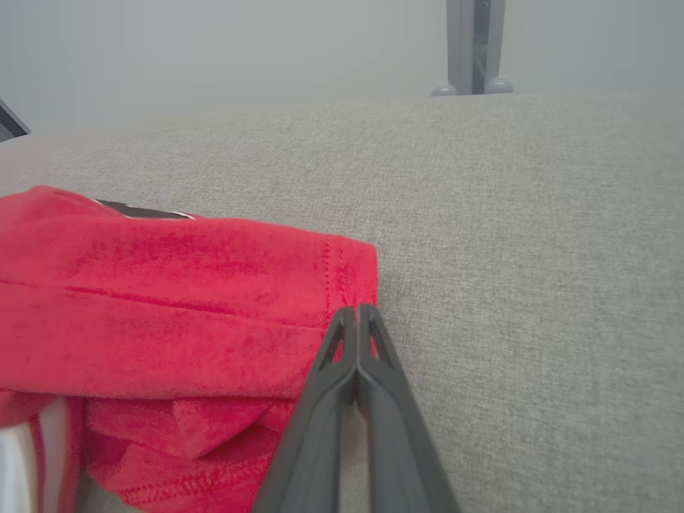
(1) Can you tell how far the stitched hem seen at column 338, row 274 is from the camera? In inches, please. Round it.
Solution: 5 in from the camera.
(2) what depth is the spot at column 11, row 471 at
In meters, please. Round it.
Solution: Looks like 0.09 m.
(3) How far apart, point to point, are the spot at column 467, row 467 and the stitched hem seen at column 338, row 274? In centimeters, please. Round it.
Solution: approx 7 cm
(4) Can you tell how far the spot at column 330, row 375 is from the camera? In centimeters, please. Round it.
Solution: 7 cm from the camera.
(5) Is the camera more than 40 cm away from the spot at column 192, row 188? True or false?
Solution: false
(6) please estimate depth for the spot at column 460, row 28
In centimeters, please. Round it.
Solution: Approximately 48 cm.
